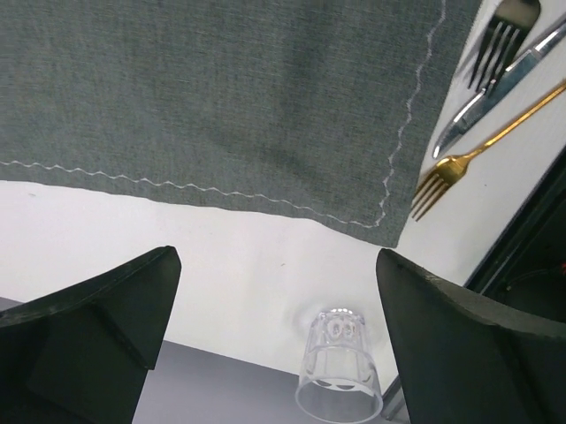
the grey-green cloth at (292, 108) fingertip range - 15.9 cm
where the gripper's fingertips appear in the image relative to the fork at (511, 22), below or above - Below
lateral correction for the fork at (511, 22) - Right
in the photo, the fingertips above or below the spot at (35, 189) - Below
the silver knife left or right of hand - Right
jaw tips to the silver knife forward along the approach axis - 14.3 cm
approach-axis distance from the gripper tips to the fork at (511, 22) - 15.9 cm
